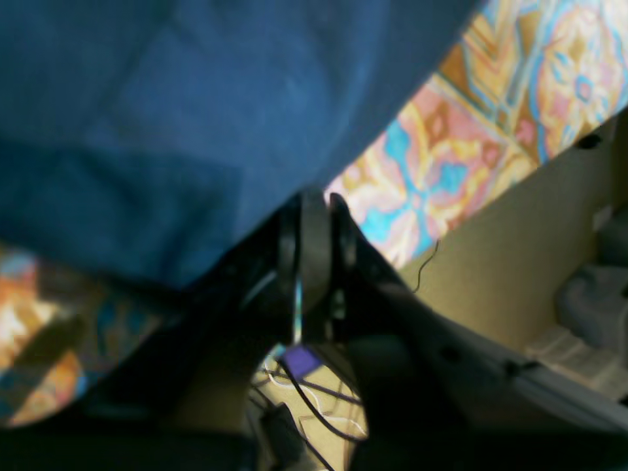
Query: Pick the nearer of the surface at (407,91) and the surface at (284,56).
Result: The surface at (284,56)
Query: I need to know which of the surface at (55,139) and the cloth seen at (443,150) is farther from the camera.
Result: The cloth seen at (443,150)
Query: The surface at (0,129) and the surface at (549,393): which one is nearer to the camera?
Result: The surface at (0,129)
